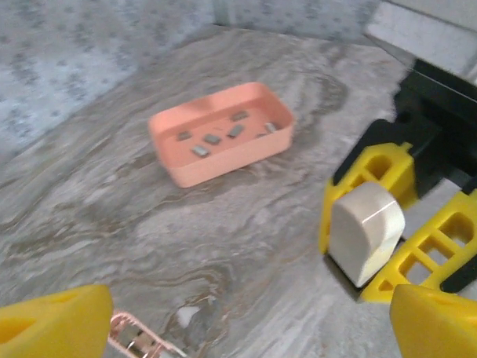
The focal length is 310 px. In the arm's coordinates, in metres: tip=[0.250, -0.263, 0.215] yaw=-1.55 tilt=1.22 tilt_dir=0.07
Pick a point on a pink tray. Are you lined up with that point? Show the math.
Pink tray: pixel (209, 115)
Going straight down, the gripper lands: below the picture
Gap right in the picture ≈ -0.084 m
Gap up in the picture ≈ 0.374 m
Picture right, in the arm's axes = (cos(yaw), sin(yaw)) = (cos(-1.55), sin(-1.55)) = (0.021, -1.000)
Picture up, in the arm's axes = (-sin(yaw), cos(yaw)) = (1.000, 0.021)
Move = gap right * picture right + gap up * picture up = -0.084 * (0.021, -1.000) + 0.374 * (1.000, 0.021) = (0.372, 0.092) m
Goal = tip + move = (0.250, -0.263) + (0.372, 0.092) = (0.622, -0.171) m
Length of the move = sqrt(0.372^2 + 0.092^2) = 0.383 m
Lined up (within 0.02 m)? 0.383 >= 0.02, so no
